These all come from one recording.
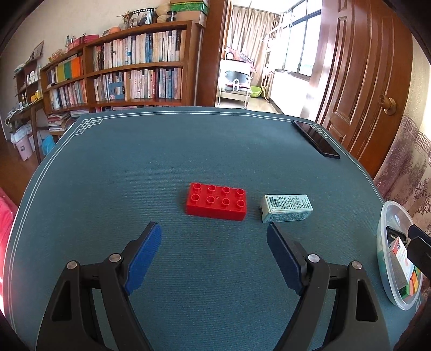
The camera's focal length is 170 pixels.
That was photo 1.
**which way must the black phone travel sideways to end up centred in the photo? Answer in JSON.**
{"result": "left"}

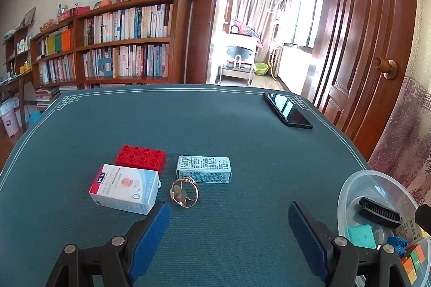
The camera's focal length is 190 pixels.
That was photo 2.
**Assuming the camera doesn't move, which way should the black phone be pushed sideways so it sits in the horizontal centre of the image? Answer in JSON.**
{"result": "left"}

